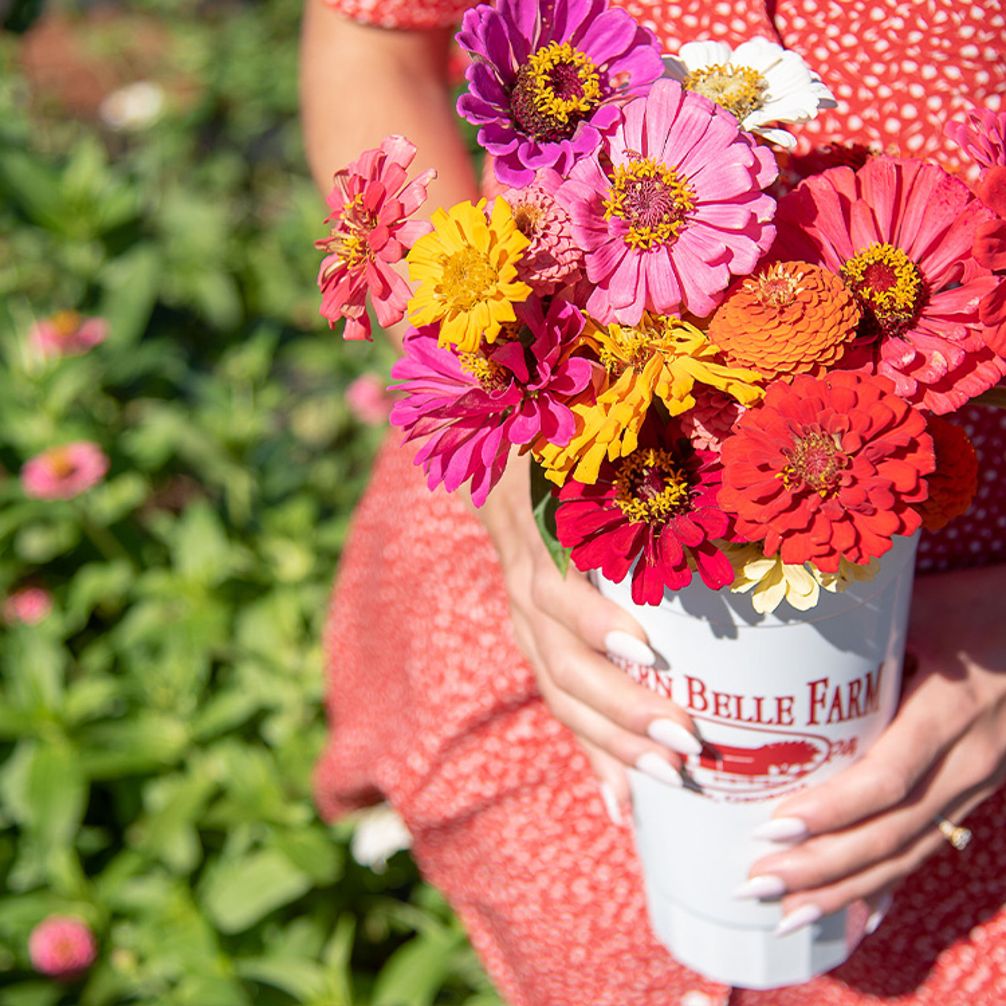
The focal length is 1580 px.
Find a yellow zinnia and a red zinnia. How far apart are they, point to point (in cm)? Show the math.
Yellow zinnia: at (636, 386), depth: about 47.2 cm
Red zinnia: at (826, 468), depth: about 46.9 cm
Difference across the image: about 6.1 cm
Depth difference = 47.2 - 46.9 = 0.3 cm
Straight-line distance = sqrt(difference across the image^2 + depth difference^2) = sqrt(6.1^2 + 0.3^2) = 6.1 cm
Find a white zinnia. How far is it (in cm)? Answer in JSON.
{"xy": [753, 83], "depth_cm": 51.0}
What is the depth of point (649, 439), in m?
0.52
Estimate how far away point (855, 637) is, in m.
0.60
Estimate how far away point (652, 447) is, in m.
0.51
